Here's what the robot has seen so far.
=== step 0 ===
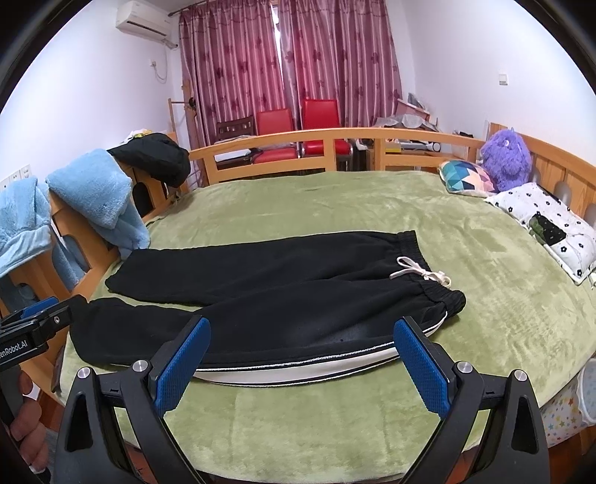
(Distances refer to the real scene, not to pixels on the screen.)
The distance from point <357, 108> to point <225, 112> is 145 cm.
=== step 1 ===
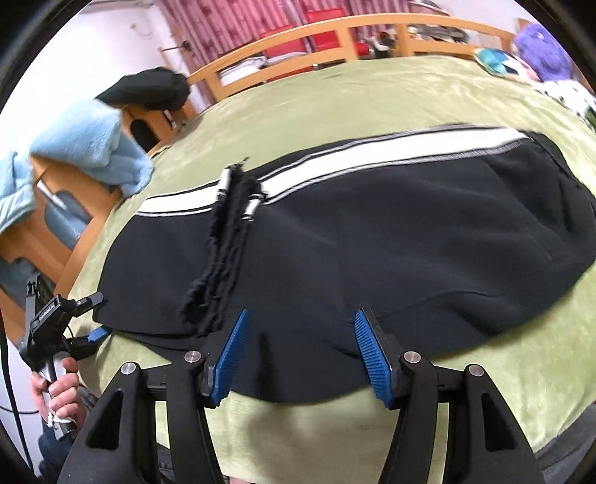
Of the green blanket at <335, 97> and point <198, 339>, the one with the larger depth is the green blanket at <335, 97>.
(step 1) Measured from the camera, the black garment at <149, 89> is 54 cm away.
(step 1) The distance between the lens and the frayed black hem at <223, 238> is 22 cm.
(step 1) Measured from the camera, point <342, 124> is 37 cm away.
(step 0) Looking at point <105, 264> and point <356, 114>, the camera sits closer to point <105, 264>.
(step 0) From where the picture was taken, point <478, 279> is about 45 cm away.
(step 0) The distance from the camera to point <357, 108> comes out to 209 cm.
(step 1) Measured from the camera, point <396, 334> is 12 cm away.
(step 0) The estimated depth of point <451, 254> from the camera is 55 cm.
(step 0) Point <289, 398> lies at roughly 30 cm from the camera.
